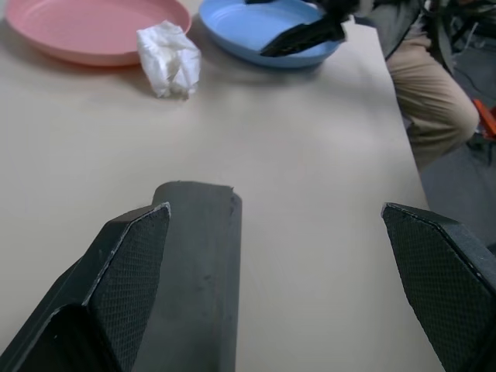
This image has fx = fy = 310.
[request] Determine whether the white tissue at pixel (x=169, y=56) is narrower than 10 cm.
A. Yes B. No
[reply] A
